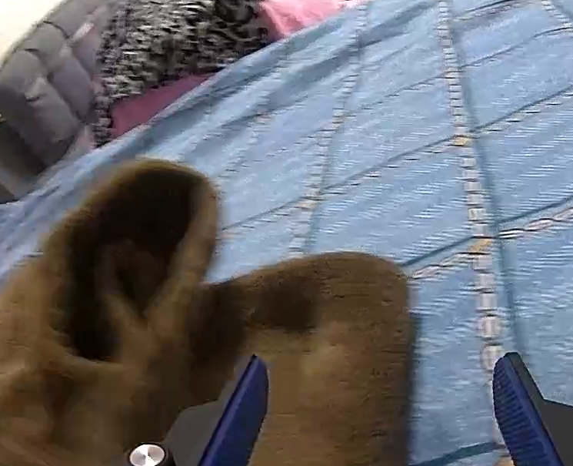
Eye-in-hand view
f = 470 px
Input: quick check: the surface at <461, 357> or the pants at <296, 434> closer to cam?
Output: Of the surface at <461, 357> and the pants at <296, 434>, the one in front from the camera's view is the pants at <296, 434>.
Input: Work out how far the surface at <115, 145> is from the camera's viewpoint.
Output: The distance between the lens and the surface at <115, 145> is 83.4 centimeters.
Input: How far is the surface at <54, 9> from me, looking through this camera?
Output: In this image, the depth of the surface at <54, 9> is roughly 175.1 centimeters.
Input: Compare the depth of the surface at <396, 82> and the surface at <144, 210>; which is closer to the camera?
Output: In the depth comparison of the surface at <396, 82> and the surface at <144, 210>, the closer one is the surface at <144, 210>.
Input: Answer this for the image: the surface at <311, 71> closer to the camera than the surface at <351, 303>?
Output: No
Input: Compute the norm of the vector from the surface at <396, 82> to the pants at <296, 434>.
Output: The pants at <296, 434> lies at a distance from the surface at <396, 82> of about 39.8 centimeters.
